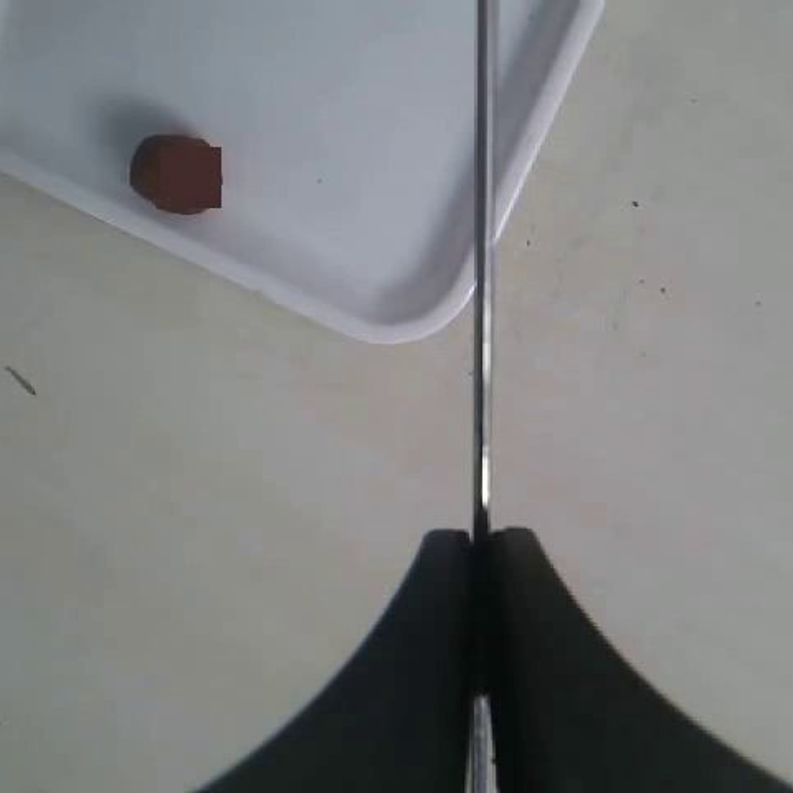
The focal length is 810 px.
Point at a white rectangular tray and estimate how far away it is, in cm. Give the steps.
Pixel: (336, 103)
Edge pixels: (4, 170), (471, 170)
Size in pixels = 471 − 4 = 467 px
Actual size ≈ 15.3 cm
Distance = focal length × actual size ÷ size in pixels = 810 × 15.3 ÷ 467 = 26.5 cm
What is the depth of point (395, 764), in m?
0.064
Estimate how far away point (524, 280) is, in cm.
25.4
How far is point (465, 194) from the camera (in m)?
0.250
